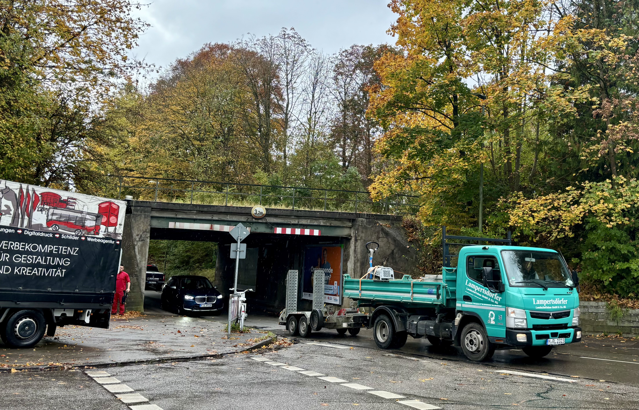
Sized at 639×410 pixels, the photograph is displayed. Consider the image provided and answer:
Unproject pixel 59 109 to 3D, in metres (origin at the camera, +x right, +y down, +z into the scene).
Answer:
(-9.61, -3.53, 20.94)

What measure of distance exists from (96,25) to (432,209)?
14425 millimetres

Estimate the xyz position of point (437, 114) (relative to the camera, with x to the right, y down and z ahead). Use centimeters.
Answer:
(499, -383, 2394)

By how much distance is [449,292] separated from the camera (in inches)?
490

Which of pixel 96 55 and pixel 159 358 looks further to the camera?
pixel 96 55

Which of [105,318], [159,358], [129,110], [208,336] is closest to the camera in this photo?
[159,358]

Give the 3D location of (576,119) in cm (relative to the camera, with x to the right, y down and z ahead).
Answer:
(927, -308, 2047)

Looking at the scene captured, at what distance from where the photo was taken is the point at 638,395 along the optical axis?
7.78 meters

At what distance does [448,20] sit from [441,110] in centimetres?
344

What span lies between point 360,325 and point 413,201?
53.6 feet

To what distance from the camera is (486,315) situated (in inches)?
448

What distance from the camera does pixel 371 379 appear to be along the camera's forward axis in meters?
8.89

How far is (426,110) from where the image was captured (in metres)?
23.8

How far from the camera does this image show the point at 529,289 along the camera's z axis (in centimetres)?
1097

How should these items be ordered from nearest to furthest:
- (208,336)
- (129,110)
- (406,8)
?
(208,336) → (406,8) → (129,110)

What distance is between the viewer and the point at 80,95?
20.8 metres

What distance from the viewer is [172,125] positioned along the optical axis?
35031mm

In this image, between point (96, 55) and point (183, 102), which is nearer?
point (96, 55)

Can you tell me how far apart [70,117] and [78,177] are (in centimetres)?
227

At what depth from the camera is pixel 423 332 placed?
12969 mm

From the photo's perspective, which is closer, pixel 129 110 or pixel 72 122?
pixel 72 122

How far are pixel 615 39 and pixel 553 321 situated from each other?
34.5 ft

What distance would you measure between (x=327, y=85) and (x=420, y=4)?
17.4 meters
